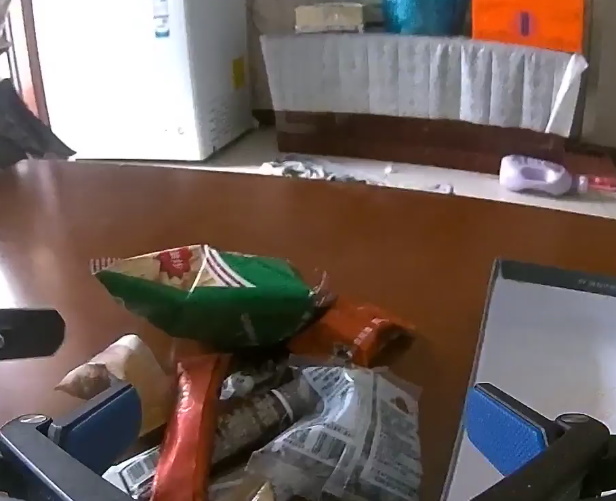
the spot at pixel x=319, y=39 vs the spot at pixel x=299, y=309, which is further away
spot at pixel x=319, y=39
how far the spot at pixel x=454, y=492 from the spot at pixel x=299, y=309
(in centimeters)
12.5
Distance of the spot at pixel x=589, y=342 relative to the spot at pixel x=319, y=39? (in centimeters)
173.8
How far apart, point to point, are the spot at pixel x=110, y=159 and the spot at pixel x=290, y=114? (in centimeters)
85.0
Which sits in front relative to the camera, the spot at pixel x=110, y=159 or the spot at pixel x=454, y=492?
spot at pixel x=454, y=492
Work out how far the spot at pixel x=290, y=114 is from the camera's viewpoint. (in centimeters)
201.0
